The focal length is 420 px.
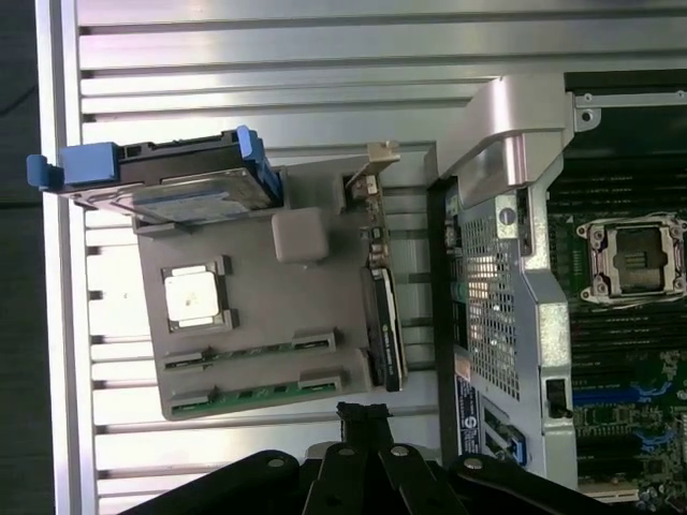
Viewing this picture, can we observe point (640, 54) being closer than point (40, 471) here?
Yes

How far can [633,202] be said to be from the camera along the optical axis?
367 millimetres

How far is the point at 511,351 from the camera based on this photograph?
0.810ft

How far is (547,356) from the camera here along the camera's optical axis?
0.699ft

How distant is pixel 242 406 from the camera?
1.157 ft

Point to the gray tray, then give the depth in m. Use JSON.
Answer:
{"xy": [280, 311], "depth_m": 0.371}

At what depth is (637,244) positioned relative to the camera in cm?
36.6

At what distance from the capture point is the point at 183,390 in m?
0.368

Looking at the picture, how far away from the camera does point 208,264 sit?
36.0 centimetres

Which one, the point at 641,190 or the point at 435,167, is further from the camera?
the point at 641,190

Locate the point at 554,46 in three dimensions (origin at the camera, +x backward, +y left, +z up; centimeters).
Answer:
(-38.8, -19.7, 20.1)

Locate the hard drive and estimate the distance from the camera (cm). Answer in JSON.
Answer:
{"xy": [162, 188], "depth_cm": 23.6}

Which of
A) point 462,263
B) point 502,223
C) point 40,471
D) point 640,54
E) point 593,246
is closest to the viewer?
point 502,223

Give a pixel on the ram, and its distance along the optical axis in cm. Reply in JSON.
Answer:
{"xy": [259, 394], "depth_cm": 35.5}

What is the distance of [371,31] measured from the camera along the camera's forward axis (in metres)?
0.387

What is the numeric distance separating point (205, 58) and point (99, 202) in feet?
0.672

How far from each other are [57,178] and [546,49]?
0.409 metres

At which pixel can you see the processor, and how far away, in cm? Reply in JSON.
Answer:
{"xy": [195, 297], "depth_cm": 35.7}

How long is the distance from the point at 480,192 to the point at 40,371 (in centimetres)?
133.4

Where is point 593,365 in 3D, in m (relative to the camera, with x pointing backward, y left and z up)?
(-0.364, -0.218, -0.090)

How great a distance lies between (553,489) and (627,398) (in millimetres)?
349
